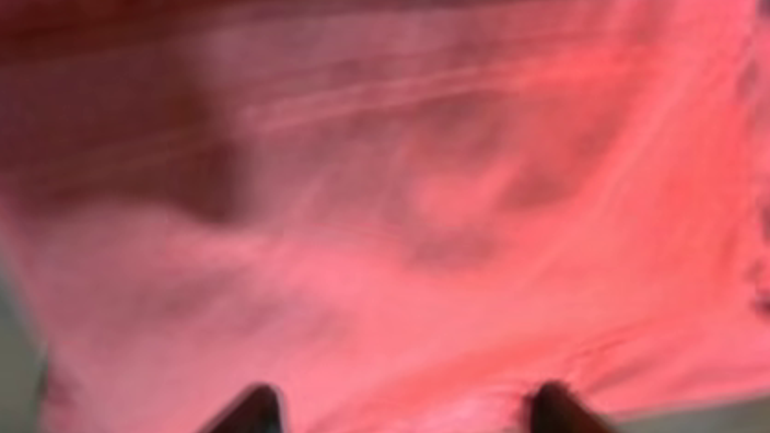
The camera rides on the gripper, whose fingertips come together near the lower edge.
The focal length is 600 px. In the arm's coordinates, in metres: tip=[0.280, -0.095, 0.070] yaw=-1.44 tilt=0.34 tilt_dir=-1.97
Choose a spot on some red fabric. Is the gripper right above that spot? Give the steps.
Red fabric: at (354, 174)
Where the gripper would land: (331, 207)
Offset right in the picture ≈ 0.006 m
Offset up in the picture ≈ 0.008 m
Picture right, in the arm's axes = (cos(yaw), sin(yaw)) = (cos(-1.44), sin(-1.44)) = (0.130, -0.991)
Picture up, in the arm's axes = (-sin(yaw), cos(yaw)) = (0.991, 0.130)
Move = offset right × picture right + offset up × picture up = 0.006 × (0.130, -0.991) + 0.008 × (0.991, 0.130) = (0.009, -0.005) m
Target = tip + move = (0.280, -0.095) + (0.009, -0.005) = (0.289, -0.100) m
Length of the move = √(0.009² + (-0.005)²) = 0.010 m
Lined up (within 0.02 m)? 0.010 < 0.02, so yes
